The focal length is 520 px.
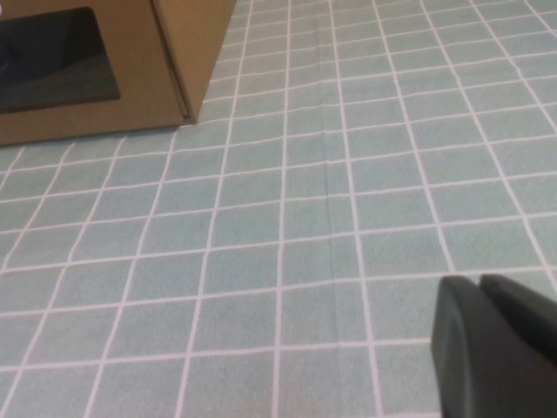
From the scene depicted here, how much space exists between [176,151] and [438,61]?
0.823ft

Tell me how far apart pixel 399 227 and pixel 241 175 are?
130 millimetres

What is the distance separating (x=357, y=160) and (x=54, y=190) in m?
0.24

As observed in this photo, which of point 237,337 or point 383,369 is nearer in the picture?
point 383,369

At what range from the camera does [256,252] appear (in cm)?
33.5

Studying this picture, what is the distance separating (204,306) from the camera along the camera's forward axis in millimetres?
309

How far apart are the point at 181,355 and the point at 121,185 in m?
0.18

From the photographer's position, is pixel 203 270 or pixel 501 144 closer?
pixel 203 270

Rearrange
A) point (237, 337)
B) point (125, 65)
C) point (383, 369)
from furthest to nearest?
point (125, 65) > point (237, 337) > point (383, 369)

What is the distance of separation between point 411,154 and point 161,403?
24.3cm

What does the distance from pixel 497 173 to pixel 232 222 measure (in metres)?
0.18

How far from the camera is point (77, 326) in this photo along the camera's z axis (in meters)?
0.31

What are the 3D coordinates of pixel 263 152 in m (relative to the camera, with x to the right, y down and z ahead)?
(-0.006, -0.054, 0.419)

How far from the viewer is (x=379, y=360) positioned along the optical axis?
0.26 meters

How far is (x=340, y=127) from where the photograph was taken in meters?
0.43

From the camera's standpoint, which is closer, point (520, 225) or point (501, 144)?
point (520, 225)

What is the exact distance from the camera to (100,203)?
1.324ft

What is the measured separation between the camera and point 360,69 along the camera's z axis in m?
0.50

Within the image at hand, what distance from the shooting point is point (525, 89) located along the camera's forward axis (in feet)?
1.39

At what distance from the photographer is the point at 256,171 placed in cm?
40.2

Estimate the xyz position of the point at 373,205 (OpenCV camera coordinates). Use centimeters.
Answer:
(6.9, -1.0, 35.0)

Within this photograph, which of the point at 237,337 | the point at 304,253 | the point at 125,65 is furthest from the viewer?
the point at 125,65

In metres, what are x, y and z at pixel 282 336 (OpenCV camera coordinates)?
(0.006, 0.063, 0.284)
